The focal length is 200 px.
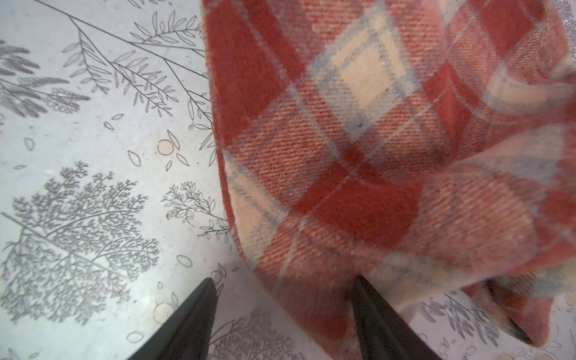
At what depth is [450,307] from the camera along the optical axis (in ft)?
0.43

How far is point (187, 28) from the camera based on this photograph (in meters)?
0.11

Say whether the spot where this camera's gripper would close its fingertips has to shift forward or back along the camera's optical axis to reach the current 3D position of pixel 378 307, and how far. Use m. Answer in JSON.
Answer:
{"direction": "back", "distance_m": 0.021}

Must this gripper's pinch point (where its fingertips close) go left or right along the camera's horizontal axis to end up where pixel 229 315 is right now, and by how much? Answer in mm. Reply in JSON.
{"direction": "left", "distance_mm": 26}

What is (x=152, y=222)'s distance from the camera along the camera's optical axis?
0.314 ft

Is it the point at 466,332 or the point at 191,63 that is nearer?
the point at 191,63

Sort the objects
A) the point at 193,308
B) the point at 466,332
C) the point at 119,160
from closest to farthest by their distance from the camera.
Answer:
the point at 193,308 < the point at 119,160 < the point at 466,332

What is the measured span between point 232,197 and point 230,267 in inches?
1.33

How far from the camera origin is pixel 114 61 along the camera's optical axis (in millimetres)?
98

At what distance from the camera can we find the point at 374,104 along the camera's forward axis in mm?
92

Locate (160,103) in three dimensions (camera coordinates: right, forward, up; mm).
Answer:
(-62, 101, 33)

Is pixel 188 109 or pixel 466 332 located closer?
pixel 188 109

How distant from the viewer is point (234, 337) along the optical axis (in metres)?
0.10

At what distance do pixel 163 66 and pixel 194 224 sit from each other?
7.7cm

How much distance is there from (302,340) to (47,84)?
16.9 centimetres

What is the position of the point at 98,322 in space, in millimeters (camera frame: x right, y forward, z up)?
(-81, 87, -60)

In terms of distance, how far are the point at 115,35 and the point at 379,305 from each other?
0.533ft

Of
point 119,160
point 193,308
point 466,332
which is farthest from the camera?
point 466,332

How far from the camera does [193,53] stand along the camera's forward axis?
0.351 feet

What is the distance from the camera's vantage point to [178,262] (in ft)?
0.32

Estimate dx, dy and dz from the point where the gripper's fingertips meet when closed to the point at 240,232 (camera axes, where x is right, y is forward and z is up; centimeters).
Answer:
(-2.0, 0.5, 2.4)

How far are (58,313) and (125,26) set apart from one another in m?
0.13

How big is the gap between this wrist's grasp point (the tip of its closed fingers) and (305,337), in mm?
36

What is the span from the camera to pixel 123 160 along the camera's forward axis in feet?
0.31

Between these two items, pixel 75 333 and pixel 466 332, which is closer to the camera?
pixel 75 333

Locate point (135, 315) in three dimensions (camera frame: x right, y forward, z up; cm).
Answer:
(-6.7, 9.1, -5.9)
